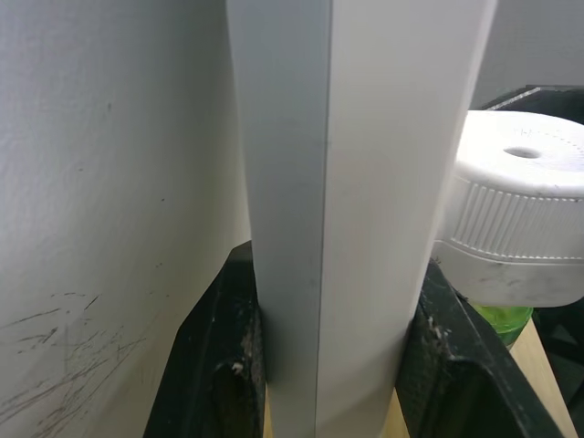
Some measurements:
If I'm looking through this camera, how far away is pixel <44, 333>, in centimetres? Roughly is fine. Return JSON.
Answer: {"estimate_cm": 8}
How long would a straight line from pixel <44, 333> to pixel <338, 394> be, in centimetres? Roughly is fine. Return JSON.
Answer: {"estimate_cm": 6}
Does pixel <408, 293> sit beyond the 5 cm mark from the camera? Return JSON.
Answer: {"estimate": true}
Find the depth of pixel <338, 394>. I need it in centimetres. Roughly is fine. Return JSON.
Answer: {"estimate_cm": 7}
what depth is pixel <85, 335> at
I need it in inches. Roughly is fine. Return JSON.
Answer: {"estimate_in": 3}
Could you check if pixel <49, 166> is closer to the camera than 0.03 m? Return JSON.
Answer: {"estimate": false}
